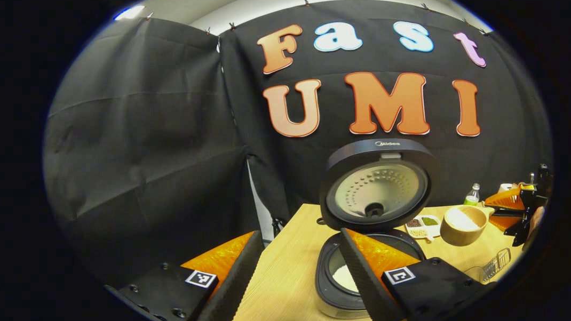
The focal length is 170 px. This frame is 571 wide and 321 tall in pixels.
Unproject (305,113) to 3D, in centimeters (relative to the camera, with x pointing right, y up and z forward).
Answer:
(9.6, 25.9, 79.9)

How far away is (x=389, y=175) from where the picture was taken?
0.248 meters

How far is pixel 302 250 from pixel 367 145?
1.568 feet

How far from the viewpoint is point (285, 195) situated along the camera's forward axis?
113.3 cm

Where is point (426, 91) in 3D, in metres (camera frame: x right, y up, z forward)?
(0.579, 0.329, 0.468)

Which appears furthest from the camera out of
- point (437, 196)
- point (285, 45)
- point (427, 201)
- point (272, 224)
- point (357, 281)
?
point (272, 224)

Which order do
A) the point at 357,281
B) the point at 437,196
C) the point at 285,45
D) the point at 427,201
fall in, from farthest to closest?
the point at 285,45
the point at 437,196
the point at 427,201
the point at 357,281

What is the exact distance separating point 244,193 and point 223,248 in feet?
3.202

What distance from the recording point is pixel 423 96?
0.482m

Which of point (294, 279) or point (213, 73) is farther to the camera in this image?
point (213, 73)

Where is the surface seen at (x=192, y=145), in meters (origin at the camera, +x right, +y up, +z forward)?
(-0.424, 0.078, 0.690)

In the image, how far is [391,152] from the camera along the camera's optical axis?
8.20 inches

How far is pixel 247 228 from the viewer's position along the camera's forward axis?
3.494ft

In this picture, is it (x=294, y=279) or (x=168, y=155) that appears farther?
(x=168, y=155)

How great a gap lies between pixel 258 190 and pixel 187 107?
0.746 metres

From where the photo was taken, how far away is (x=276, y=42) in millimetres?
743

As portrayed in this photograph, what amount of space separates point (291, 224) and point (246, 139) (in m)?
0.634

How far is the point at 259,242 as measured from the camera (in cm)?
13.8

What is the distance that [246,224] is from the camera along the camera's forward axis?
1053 millimetres

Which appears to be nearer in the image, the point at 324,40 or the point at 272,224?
the point at 324,40

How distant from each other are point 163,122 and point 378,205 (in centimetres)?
78.0

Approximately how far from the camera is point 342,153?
254 mm

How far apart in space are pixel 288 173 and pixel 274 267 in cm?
63.3
